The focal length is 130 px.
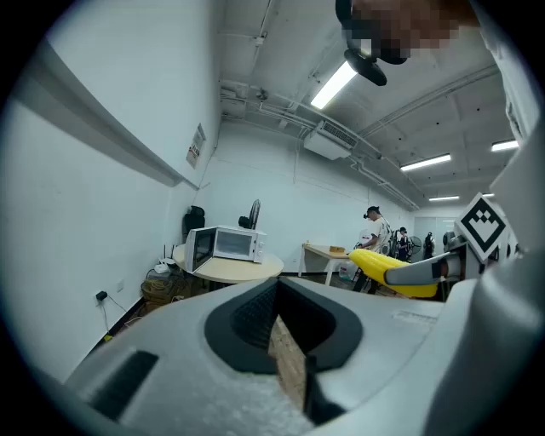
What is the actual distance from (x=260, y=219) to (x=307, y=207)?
3.601 feet

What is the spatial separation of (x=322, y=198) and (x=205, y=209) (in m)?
2.522

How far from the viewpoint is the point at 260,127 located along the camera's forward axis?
2485 mm

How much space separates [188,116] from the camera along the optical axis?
101.6 centimetres

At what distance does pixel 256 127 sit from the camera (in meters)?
2.464

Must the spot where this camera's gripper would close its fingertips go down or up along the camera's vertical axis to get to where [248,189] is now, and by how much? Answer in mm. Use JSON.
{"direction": "up", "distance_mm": 572}

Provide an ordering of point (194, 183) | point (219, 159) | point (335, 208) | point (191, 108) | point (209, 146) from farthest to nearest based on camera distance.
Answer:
1. point (335, 208)
2. point (219, 159)
3. point (209, 146)
4. point (194, 183)
5. point (191, 108)

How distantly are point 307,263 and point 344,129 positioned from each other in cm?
300.2

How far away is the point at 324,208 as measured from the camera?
2.936m

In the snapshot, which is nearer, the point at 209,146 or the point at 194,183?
the point at 194,183

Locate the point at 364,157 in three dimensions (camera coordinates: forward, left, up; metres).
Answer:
(2.777, -2.322, 1.509)

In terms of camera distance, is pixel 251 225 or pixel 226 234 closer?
pixel 226 234

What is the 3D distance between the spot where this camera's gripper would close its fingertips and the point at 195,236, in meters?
0.661

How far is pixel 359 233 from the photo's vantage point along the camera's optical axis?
3.315m

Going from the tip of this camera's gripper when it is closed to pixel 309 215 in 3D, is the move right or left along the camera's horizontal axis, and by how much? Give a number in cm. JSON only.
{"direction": "right", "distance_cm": 75.7}

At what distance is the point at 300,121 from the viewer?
7.113 ft

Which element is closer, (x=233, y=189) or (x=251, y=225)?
(x=251, y=225)

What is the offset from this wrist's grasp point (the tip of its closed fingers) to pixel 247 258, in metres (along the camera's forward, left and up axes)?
(0.920, 0.242, -0.303)

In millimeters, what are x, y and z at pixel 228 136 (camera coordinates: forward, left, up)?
(2309, 958, 1631)

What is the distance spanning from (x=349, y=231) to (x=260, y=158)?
289.6 cm

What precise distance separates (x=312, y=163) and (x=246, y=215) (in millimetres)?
1949

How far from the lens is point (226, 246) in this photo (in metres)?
1.022

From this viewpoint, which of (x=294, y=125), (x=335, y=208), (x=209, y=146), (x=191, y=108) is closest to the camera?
(x=191, y=108)

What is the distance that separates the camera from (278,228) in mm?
2617

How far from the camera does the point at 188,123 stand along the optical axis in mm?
1084

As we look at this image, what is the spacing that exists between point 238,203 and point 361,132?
315.2 centimetres

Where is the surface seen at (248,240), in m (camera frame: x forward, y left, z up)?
(1.052, 0.227, -0.207)
